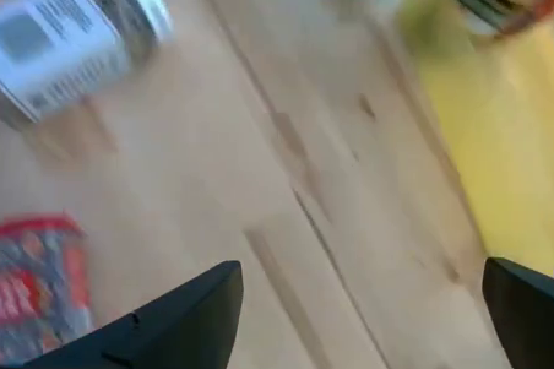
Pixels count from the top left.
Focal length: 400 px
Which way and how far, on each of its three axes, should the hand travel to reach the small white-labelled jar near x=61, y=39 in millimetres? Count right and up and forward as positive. (-154, 68, 130)
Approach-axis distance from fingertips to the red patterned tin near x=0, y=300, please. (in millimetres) 58
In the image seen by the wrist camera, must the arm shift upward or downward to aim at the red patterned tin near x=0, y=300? down
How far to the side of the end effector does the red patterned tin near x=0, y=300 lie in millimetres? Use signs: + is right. -163
